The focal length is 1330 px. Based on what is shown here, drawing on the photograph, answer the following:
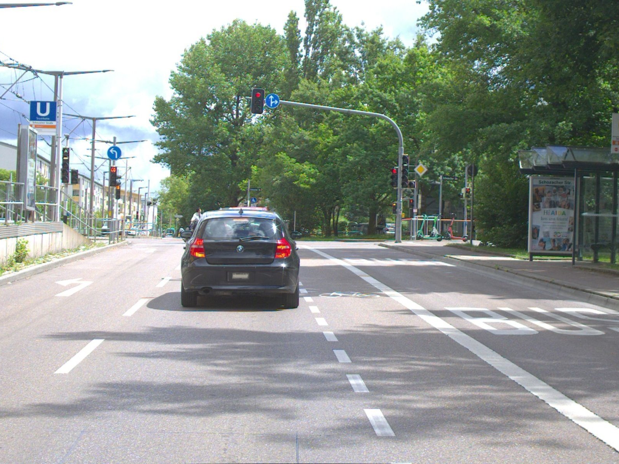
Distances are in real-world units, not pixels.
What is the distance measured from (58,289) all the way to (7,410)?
515 inches

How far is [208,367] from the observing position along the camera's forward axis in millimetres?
12292

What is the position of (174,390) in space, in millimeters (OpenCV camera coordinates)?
(-1095, 1276, 10709)

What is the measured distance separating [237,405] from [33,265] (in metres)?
17.8

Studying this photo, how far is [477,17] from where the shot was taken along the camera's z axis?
38486 mm

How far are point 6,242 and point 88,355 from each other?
1312cm

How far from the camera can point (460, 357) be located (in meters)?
13.3

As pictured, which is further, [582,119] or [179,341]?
[582,119]

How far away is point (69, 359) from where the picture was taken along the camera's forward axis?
1273 centimetres

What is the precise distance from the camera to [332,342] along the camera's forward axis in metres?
14.7

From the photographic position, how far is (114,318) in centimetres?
1707

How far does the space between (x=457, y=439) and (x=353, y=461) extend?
1.06 metres

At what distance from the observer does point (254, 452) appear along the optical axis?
26.6ft

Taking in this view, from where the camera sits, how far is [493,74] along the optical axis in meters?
42.9

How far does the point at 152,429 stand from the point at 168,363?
12.1 ft

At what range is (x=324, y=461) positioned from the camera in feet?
26.1

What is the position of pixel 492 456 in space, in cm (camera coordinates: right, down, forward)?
(112, 136, 814)

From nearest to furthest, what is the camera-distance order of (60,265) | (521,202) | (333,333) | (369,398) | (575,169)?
(369,398) → (333,333) → (60,265) → (575,169) → (521,202)

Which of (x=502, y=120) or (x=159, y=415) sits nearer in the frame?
(x=159, y=415)

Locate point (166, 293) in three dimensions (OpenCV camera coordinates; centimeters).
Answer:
(-237, 101, 2190)

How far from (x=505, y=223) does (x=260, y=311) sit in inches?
1187

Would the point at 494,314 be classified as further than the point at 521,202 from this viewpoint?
No

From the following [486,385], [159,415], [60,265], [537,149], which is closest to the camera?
[159,415]
